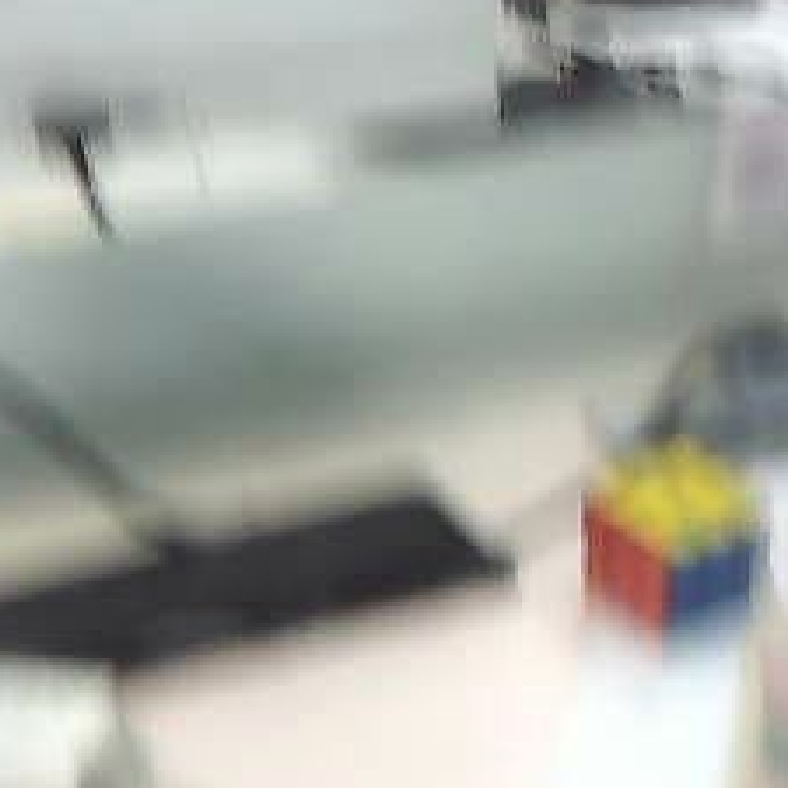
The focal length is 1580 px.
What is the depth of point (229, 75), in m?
0.880
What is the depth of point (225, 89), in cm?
88.3
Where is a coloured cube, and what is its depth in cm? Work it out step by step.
Location: (674, 534)
Opposite edges: (586, 535), (758, 535)
Size in the image = 758 - 586 = 172 px
Actual size ≈ 7.3 cm
Distance from the camera = focal length × actual size / size in the image = 1580 × 7.3 / 172 = 67.1 cm
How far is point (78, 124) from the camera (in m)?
0.881
